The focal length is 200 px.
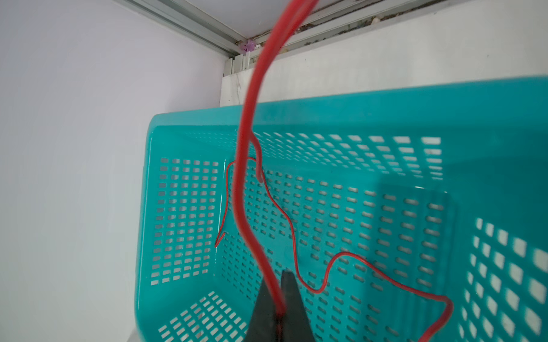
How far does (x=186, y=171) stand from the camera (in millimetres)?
291

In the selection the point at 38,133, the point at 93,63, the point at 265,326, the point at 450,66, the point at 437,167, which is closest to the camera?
the point at 265,326

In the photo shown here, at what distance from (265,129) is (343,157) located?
0.194 ft

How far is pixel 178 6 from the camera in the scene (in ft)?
0.916

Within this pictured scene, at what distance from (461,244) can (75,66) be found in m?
0.398

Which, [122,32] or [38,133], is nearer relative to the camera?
[38,133]

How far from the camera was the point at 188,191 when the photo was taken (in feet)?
0.973

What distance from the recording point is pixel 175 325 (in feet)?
0.871

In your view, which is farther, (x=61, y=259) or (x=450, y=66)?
(x=61, y=259)

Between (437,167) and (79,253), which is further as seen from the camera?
(79,253)

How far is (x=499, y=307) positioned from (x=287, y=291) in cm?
9.8

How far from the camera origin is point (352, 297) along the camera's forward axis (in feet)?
0.622

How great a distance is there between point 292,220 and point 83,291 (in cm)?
28.2

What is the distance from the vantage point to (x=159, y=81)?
30.1 cm

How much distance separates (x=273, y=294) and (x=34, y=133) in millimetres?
303

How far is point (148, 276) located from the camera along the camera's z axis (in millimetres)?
280

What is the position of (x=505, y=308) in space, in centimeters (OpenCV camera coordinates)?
(10.1, 5.6, 8.9)

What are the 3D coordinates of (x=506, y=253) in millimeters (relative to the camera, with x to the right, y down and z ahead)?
(104, 34, 91)

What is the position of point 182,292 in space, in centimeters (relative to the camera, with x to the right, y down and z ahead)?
(-13.3, 16.5, 30.3)

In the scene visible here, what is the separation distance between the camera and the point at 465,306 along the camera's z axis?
0.122m

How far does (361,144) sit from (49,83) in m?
0.322

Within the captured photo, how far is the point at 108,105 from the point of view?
10.32 inches

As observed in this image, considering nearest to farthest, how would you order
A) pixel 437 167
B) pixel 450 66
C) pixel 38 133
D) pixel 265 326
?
pixel 265 326 → pixel 437 167 → pixel 450 66 → pixel 38 133
